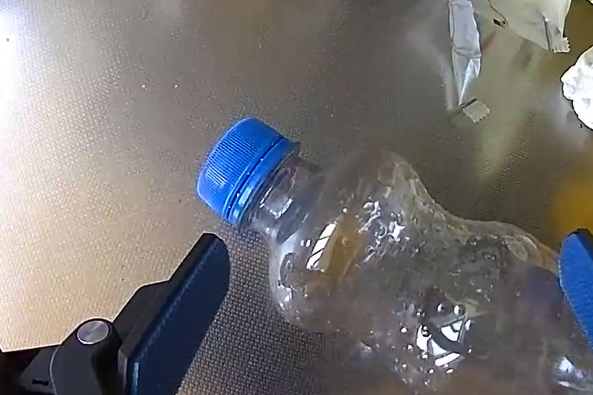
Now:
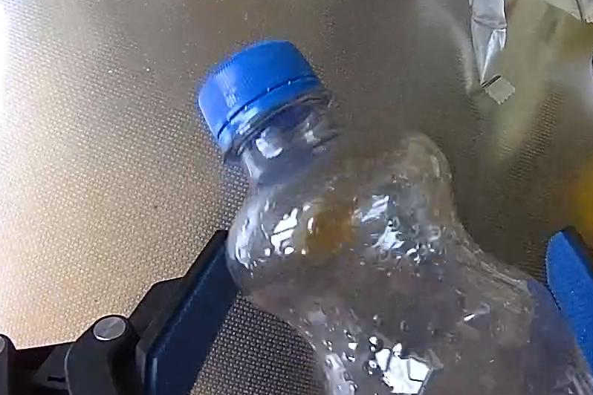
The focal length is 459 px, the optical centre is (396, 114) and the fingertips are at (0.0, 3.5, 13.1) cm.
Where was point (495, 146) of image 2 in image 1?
[473, 162]
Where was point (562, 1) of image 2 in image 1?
[534, 35]
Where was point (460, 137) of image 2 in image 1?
[442, 153]
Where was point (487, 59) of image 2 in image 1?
[464, 84]
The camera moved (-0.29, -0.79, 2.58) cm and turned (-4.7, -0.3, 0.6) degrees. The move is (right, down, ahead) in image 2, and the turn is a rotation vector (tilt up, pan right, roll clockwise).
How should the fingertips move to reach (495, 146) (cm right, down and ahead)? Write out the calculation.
In image 1: (473, 162)
Lens distortion: small
Without the rotation = (473, 162) rotated by (4.7, 0.3, -0.6) degrees = (475, 123)
Parallax in y = 123 - 146 = -23 px
Pixels from centre = 123 - 114 = 9 px
Depth = (focal length · move down - pixels from centre · move ahead) / parallax = (459 · (-0.79) - 9 · 2.58) / (-23) = (-362.61 - 23.22) / (-23) = -385.83 / (-23) = 16.8 cm
Right of the camera = (x - centre x) · depth / focal length = (495 - 396) · 16.8 / 459 = 3.6 cm
Down from the camera = (y - centre y) · depth / focal length = (146 - 114) · 16.8 / 459 = 1.2 cm
From the fingertips = (right, down, depth) - fingertips = (3.6, 1.2, 16.8) - (0.0, 3.5, 13.1) = (3.6, -2.3, 3.7) cm
Would closing now pinch that exact spot? no
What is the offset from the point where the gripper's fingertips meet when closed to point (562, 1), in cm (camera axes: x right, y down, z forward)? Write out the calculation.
In image 1: (534, 35)
Lens distortion: too large to triangulate
Estimated depth ≈ 16.4 cm
Right of the camera ≈ 6.4 cm
Down from the camera ≈ -4.3 cm
From the fingertips = (right, down, depth) - fingertips = (6.4, -4.3, 16.4) - (0.0, 3.5, 13.1) = (6.4, -7.8, 3.3) cm
Would closing now pinch that exact spot? no
